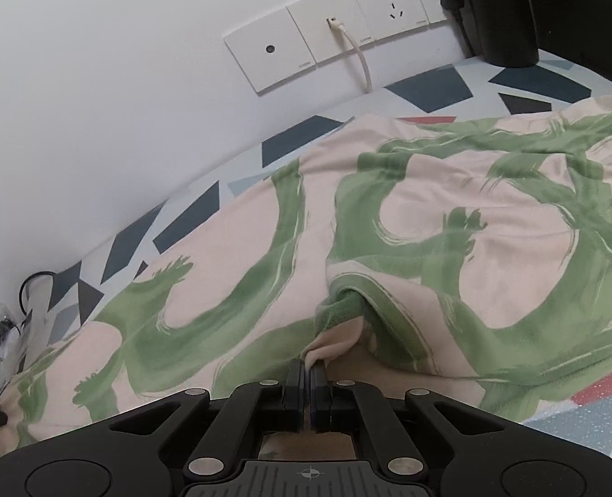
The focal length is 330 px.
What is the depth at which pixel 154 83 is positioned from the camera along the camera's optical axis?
36.7 cm

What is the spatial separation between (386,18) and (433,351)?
41.5 centimetres

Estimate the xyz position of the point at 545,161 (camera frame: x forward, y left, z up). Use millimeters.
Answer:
(210, -185, 74)

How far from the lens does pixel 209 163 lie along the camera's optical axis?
1.472 feet

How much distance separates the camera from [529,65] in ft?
1.05

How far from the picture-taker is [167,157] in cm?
43.0

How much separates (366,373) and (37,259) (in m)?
0.63

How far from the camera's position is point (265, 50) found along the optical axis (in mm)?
371

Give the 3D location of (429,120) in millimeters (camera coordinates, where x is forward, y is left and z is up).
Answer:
(315, -125, 134)

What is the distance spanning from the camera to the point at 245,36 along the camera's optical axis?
35.3cm

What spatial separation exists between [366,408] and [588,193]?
22.7cm

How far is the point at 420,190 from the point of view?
0.24 metres

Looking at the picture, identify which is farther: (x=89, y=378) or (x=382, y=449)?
(x=89, y=378)

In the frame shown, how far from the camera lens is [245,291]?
21.7 centimetres

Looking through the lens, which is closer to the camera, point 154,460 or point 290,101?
point 154,460

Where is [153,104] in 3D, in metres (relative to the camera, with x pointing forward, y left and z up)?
(0.385, 0.197, 0.194)

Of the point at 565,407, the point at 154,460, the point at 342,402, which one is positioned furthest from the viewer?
the point at 565,407

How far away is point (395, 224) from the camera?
213 millimetres

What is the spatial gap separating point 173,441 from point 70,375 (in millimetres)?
254

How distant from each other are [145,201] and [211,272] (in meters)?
0.29

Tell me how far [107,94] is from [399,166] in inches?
14.73

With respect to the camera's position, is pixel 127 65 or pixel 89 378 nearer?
pixel 89 378

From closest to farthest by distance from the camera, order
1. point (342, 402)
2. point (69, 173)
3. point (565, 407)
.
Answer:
point (342, 402), point (565, 407), point (69, 173)
